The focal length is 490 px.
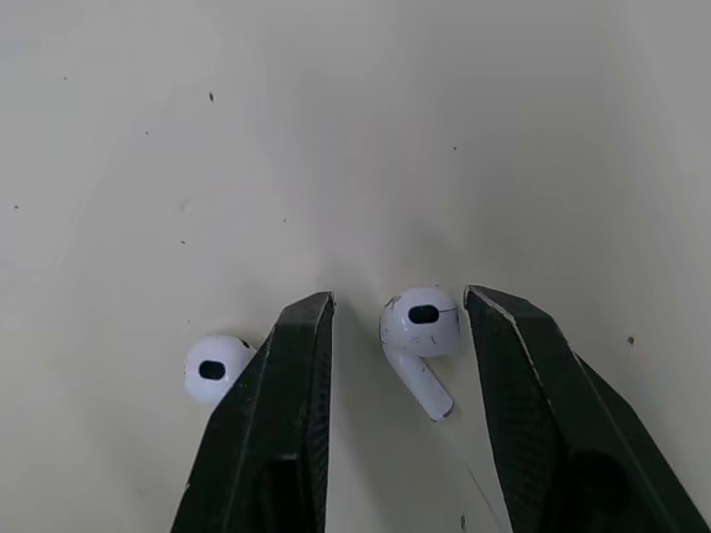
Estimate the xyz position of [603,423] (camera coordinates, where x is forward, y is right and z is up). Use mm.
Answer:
(62, 32, -20)

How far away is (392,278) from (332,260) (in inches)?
0.54

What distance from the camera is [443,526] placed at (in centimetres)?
10.6

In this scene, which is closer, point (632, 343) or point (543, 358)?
point (543, 358)

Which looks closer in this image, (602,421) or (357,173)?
(602,421)

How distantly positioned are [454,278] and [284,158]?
4.5 cm

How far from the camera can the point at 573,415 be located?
2.44 inches

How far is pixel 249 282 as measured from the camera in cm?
10.8

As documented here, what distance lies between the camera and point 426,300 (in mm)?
98

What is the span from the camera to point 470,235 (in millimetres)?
105

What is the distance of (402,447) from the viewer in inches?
4.23

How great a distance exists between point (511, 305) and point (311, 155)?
0.052 m

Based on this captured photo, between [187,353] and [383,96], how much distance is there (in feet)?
0.230

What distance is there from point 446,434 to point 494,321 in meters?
0.036

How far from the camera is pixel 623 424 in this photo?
63mm

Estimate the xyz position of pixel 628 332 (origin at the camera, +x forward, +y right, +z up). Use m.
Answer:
(0.105, 0.060, -0.014)

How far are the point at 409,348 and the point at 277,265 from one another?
0.112ft

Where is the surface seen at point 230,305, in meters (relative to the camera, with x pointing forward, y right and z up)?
(0.109, -0.028, -0.009)

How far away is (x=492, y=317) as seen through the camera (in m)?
0.084

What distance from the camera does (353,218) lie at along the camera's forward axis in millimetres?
106
